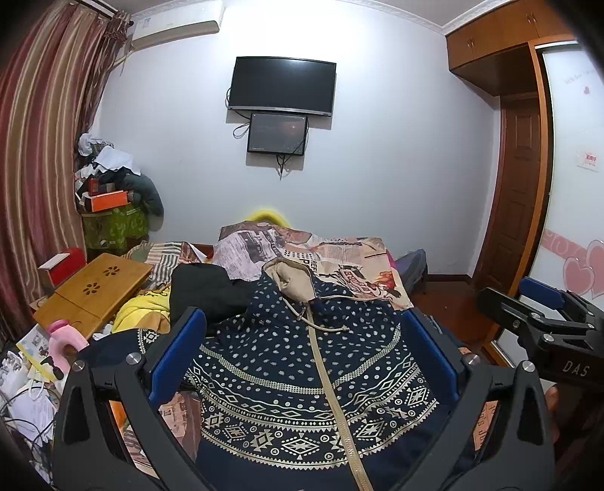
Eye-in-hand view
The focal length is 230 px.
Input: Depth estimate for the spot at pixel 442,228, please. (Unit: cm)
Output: approximately 183.8 cm
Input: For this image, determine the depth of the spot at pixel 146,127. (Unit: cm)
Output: approximately 138.1 cm
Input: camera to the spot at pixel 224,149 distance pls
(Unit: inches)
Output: approximately 60.0 in
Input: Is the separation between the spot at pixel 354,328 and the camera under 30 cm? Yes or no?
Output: no
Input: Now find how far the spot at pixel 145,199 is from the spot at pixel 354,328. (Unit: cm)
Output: approximately 168.4 cm
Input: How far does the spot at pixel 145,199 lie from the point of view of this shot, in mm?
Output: approximately 1434 mm
